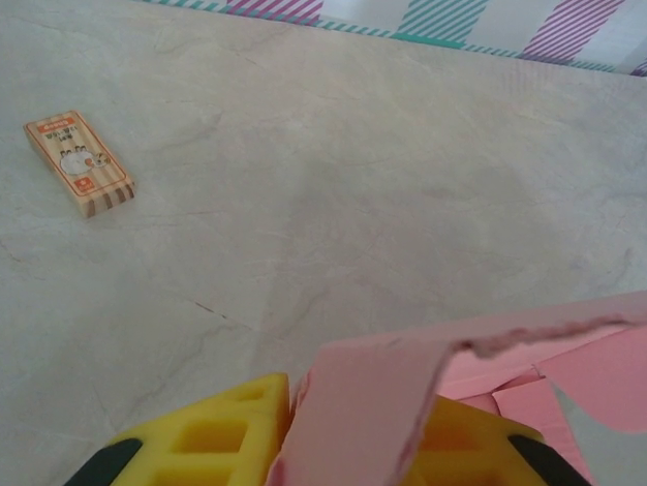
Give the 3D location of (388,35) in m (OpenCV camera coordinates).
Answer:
(0.067, -0.217, 0.422)

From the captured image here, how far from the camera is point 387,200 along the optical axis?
287 mm

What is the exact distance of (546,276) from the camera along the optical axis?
0.30 metres

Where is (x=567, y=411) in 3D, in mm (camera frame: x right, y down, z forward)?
(149, 102, 246)

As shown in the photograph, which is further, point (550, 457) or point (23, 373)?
point (23, 373)

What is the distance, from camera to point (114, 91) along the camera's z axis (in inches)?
10.30

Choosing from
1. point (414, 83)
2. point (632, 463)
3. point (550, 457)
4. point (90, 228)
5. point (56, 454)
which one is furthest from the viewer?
point (414, 83)

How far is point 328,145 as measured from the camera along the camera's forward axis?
29.6 centimetres

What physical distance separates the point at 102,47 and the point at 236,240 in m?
0.17

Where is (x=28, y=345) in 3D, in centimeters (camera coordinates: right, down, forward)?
(-13.1, 4.6, 17.7)

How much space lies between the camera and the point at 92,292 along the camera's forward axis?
0.646ft

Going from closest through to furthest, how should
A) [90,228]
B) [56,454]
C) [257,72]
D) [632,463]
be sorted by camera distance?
[56,454], [90,228], [632,463], [257,72]

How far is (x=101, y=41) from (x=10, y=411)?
9.47 inches

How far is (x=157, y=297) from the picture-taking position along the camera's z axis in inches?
8.09

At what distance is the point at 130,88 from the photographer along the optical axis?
0.27m

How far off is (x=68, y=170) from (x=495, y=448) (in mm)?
228

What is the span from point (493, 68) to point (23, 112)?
419 millimetres

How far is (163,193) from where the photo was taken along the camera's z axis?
0.24 metres

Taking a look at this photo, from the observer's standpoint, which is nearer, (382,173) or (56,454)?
(56,454)

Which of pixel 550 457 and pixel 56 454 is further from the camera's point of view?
pixel 56 454

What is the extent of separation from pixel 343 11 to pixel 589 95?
301 millimetres

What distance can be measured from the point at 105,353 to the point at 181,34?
244mm

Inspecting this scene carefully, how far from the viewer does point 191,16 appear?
0.32m
